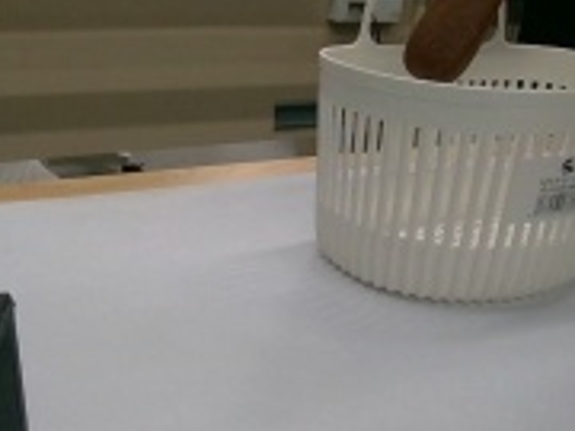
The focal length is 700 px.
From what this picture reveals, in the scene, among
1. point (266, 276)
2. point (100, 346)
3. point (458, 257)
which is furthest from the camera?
point (266, 276)

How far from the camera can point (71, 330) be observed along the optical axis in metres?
0.285

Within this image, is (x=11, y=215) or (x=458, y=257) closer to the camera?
(x=458, y=257)

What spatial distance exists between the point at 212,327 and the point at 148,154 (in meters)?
1.277

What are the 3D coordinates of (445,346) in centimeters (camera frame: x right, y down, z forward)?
(6.6, 5.5, 29.0)

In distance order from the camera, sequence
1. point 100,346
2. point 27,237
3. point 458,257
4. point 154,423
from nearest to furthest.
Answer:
point 154,423, point 100,346, point 458,257, point 27,237

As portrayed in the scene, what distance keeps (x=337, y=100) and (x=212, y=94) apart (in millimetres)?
1258

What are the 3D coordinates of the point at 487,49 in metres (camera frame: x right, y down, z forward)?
(0.112, -0.092, 0.402)

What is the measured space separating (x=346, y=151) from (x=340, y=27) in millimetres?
1357

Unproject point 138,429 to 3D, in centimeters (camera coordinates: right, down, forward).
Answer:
(-5.0, 7.3, 22.8)

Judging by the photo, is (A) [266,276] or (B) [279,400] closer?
(B) [279,400]

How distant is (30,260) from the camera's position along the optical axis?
34.5 cm

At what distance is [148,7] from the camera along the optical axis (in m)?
1.416

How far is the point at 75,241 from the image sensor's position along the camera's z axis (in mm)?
370

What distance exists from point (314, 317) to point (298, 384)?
0.052m

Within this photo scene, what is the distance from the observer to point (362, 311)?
31.5cm

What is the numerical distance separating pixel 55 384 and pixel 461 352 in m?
0.162

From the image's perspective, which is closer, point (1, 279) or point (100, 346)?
point (100, 346)

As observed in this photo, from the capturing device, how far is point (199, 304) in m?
0.313

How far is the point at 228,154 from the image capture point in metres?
1.591

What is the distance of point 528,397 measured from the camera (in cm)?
25.9

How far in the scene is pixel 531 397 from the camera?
259 millimetres

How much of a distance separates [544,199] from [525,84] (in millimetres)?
120
